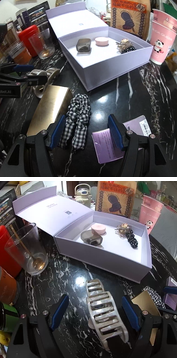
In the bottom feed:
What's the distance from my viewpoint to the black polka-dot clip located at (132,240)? about 22.6 cm
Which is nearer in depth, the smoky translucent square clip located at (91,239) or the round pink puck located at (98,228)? the smoky translucent square clip
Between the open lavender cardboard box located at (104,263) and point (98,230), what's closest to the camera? the open lavender cardboard box located at (104,263)
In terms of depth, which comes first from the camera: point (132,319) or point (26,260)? point (132,319)
